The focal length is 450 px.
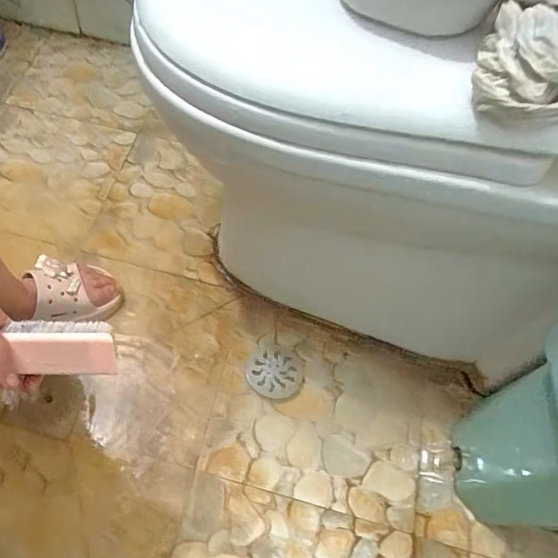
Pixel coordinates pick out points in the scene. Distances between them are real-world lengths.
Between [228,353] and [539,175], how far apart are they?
45.0cm

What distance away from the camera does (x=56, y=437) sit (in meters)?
0.58

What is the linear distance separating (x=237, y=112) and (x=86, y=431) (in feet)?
1.55

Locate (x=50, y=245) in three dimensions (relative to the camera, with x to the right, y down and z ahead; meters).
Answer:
(-0.397, -0.057, 0.735)

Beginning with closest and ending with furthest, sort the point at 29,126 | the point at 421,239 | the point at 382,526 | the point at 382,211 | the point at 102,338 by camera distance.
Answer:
the point at 102,338
the point at 382,211
the point at 421,239
the point at 382,526
the point at 29,126

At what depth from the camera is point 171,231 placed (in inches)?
31.53

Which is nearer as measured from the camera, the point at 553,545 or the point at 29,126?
the point at 553,545

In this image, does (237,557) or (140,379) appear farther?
(140,379)

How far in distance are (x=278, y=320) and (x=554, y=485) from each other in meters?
0.40

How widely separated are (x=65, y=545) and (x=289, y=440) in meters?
0.33

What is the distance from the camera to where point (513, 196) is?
1.351 feet

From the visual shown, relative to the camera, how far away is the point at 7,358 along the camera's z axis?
0.29 m

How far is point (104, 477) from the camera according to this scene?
1.868 feet

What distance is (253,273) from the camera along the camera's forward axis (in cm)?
73.3

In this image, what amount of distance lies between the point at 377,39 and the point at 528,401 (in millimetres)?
442

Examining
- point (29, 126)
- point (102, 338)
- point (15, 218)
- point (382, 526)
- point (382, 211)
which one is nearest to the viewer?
point (102, 338)

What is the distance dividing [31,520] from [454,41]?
690 millimetres

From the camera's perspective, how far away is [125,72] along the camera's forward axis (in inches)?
37.12

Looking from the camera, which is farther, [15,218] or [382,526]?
[15,218]

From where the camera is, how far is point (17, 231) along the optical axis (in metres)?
0.73

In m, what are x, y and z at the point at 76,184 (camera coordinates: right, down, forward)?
(-0.377, -0.173, 0.803)

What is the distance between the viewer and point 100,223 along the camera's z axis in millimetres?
778

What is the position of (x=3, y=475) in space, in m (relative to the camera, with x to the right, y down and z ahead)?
(-0.376, 0.268, 0.538)
